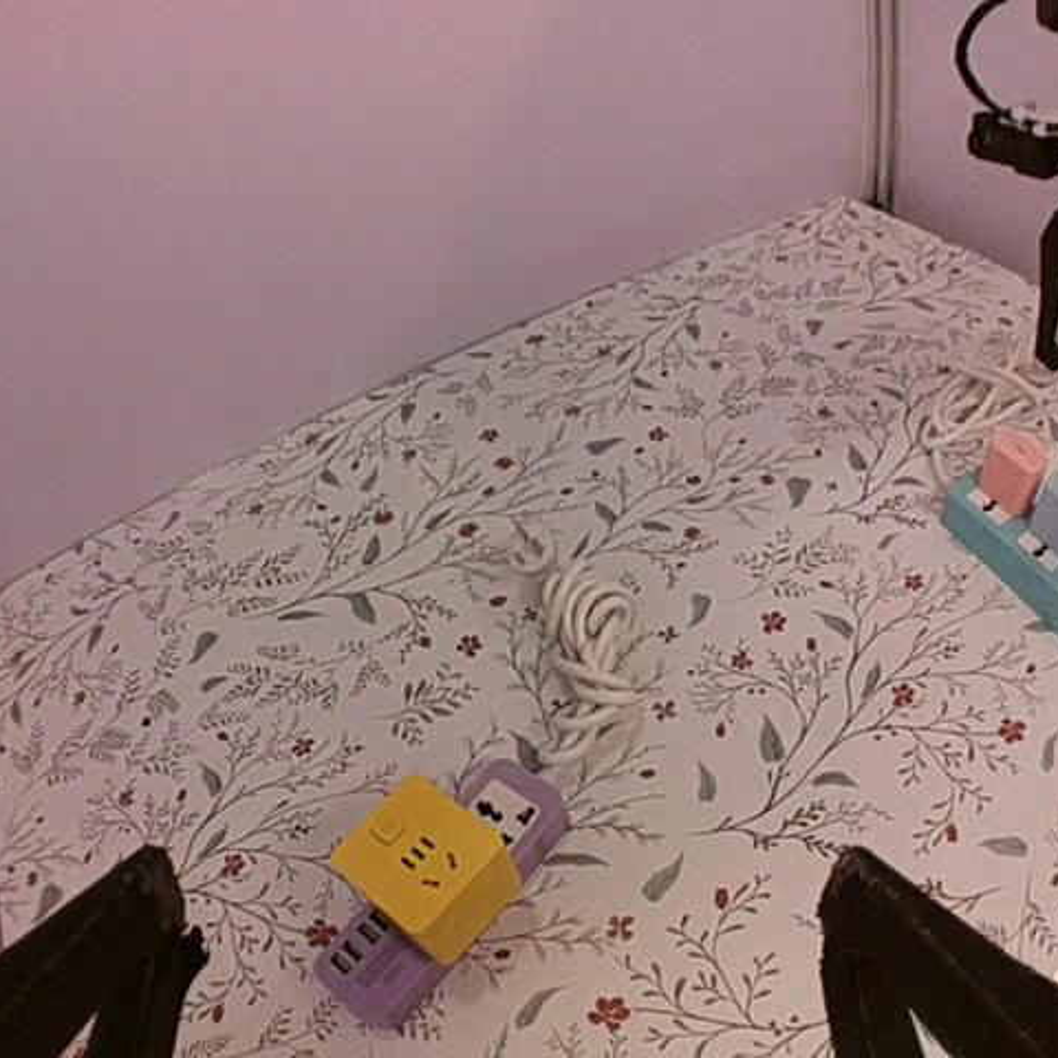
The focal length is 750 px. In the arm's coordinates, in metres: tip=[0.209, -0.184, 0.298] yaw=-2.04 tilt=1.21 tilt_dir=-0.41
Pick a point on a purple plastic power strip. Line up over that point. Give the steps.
Purple plastic power strip: at (378, 970)
Where the gripper would land: (608, 1046)
Gap right in the picture ≈ -0.109 m
Gap up in the picture ≈ 0.038 m
Picture right, in the arm's axes = (cos(yaw), sin(yaw)) = (cos(-2.04), sin(-2.04)) = (-0.452, -0.892)
Picture up, in the arm's axes = (-sin(yaw), cos(yaw)) = (0.892, -0.452)
Move = gap right × picture right + gap up × picture up = -0.109 × (-0.452, -0.892) + 0.038 × (0.892, -0.452) = (0.083, 0.080) m
Target = tip + move = (0.209, -0.184) + (0.083, 0.080) = (0.292, -0.104) m
Length of the move = √(0.083² + 0.080²) = 0.115 m
Lined up before moving (within 0.02 m)? 0.115 ≥ 0.02, so no
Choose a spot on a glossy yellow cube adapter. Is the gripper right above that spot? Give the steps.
Glossy yellow cube adapter: at (426, 860)
Where the gripper would land: (608, 1046)
Gap right in the picture ≈ -0.070 m
Gap up in the picture ≈ 0.078 m
Picture right, in the arm's axes = (cos(yaw), sin(yaw)) = (cos(-2.04), sin(-2.04)) = (-0.452, -0.892)
Picture up, in the arm's axes = (-sin(yaw), cos(yaw)) = (0.892, -0.452)
Move = gap right × picture right + gap up × picture up = -0.070 × (-0.452, -0.892) + 0.078 × (0.892, -0.452) = (0.101, 0.027) m
Target = tip + move = (0.209, -0.184) + (0.101, 0.027) = (0.310, -0.157) m
Length of the move = √(0.101² + 0.027²) = 0.105 m
Lined up (within 0.02 m)? 0.105 ≥ 0.02, so no
